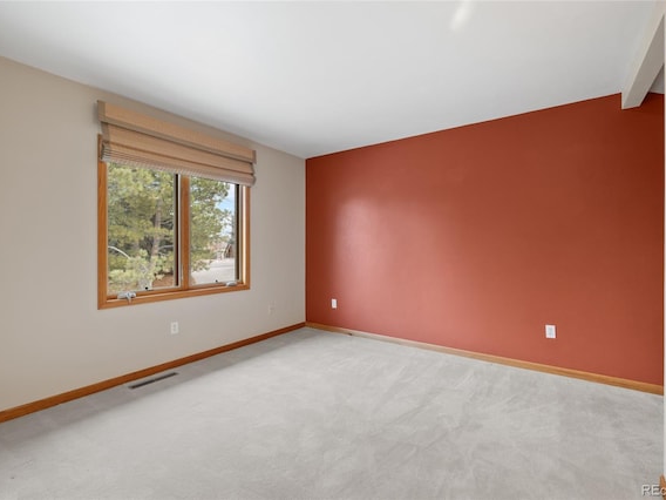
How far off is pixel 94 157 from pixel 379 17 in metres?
2.33

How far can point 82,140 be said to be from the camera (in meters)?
2.57

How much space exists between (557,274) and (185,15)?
3326 mm

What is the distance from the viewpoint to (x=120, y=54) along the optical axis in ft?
7.10

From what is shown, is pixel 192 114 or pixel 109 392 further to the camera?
pixel 192 114

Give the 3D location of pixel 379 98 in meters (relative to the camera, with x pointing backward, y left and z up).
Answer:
(-2.78, -0.39, 1.28)

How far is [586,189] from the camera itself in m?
2.73

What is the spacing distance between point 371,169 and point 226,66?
216 cm

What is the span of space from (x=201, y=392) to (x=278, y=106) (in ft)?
8.08

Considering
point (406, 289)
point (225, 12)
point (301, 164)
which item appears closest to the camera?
point (225, 12)

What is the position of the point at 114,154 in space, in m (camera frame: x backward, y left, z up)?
(-2.65, 1.71, 0.75)

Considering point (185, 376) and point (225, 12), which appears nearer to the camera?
point (225, 12)

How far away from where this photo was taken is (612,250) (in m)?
2.64

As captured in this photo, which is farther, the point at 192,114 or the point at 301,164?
the point at 301,164

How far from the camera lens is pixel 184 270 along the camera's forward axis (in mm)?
3308

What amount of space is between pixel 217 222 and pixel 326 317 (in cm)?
188

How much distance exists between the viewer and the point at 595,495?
4.78 feet

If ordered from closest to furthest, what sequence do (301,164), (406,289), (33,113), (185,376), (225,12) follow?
(225,12)
(33,113)
(185,376)
(406,289)
(301,164)

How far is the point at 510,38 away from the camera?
6.38 feet

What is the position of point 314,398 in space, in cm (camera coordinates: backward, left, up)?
(-247, 13, -111)

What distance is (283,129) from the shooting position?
3.53 meters

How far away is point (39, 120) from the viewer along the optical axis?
7.76ft

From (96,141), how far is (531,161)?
369 cm
